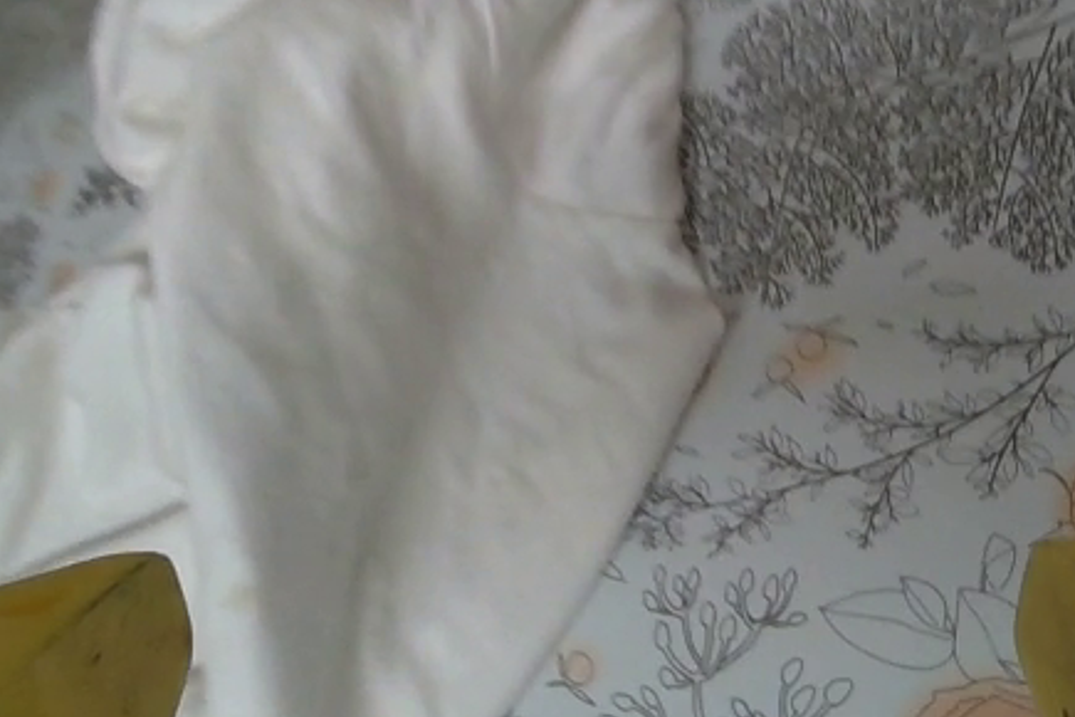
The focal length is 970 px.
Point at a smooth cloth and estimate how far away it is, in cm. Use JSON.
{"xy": [317, 396], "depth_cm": 22.1}
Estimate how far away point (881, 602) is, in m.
0.191
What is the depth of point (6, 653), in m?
0.071
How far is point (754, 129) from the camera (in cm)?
24.9
